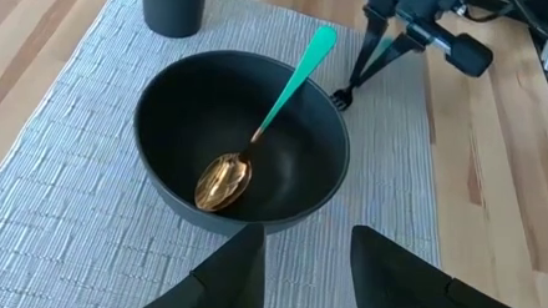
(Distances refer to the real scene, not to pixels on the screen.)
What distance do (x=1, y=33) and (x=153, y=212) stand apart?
0.769 ft

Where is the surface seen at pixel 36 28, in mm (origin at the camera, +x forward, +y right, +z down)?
(397, -229, -121)

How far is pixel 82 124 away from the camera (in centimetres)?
34.7

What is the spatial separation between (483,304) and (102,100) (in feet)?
1.195

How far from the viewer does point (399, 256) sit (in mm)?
84

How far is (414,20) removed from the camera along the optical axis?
0.377m

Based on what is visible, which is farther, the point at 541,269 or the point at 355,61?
the point at 355,61

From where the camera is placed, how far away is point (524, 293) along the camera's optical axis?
35.6cm

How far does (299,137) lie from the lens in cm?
34.7

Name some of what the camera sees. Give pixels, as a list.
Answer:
- black bowl (240, 152)

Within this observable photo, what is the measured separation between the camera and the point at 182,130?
33.1cm

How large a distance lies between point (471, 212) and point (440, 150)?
0.247ft

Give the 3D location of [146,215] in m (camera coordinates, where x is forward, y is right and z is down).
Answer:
(0.314, -0.100, 0.048)

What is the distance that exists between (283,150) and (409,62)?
0.828 ft

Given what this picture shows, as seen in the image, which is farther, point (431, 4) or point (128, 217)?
point (431, 4)

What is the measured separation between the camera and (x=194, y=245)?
1.014 feet

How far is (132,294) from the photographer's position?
10.93 inches

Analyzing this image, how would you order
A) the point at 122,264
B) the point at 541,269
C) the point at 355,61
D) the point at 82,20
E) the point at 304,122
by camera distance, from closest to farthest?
the point at 122,264 → the point at 304,122 → the point at 541,269 → the point at 82,20 → the point at 355,61
